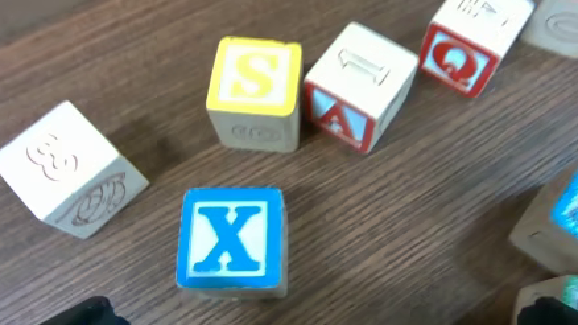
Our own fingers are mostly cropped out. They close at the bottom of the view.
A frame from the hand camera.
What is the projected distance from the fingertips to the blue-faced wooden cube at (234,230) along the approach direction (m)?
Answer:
0.034
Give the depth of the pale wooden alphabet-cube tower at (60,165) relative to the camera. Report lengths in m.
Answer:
0.135
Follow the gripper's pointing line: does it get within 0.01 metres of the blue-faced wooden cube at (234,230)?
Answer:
no
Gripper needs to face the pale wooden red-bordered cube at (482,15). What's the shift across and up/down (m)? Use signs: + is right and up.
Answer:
+0.058, +0.053
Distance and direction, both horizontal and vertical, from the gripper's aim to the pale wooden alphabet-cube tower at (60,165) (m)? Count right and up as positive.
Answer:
-0.084, +0.013
